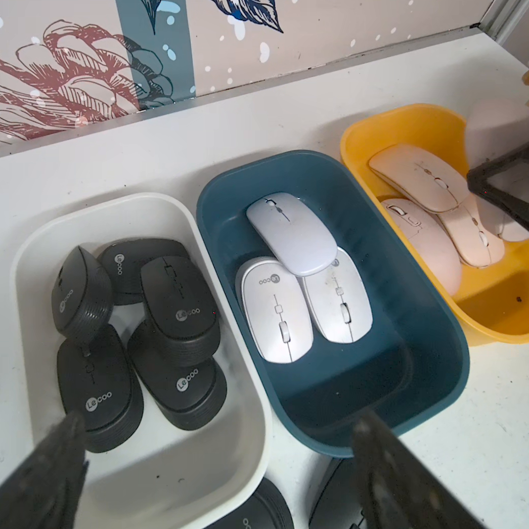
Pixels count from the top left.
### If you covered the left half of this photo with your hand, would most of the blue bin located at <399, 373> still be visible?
yes

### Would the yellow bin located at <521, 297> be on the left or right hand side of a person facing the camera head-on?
left

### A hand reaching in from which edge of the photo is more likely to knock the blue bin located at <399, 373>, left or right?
right

